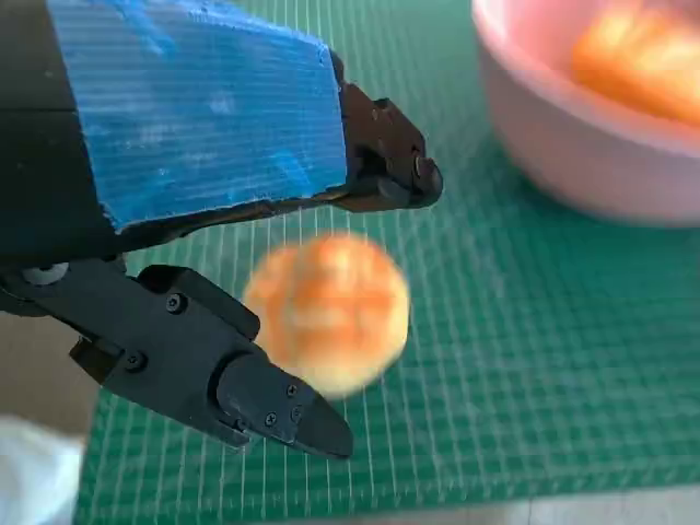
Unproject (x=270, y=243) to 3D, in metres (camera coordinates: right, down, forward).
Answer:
(-0.045, -0.013, 0.248)

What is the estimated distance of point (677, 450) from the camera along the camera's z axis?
0.178m

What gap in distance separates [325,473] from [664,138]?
18.5cm

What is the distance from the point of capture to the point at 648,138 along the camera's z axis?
0.500 ft

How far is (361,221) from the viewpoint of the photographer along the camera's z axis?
0.817ft

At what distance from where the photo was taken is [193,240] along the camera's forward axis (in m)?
0.253

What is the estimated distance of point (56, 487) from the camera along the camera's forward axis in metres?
0.192

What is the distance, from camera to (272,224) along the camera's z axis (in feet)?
0.833

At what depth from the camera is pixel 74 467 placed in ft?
0.643

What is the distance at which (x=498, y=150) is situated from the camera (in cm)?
26.4

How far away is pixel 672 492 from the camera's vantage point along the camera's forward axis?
171 millimetres

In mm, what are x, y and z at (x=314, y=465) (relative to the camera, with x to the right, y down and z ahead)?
(-15, 88, 187)

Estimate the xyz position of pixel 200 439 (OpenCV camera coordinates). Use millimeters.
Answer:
(-68, 80, 196)
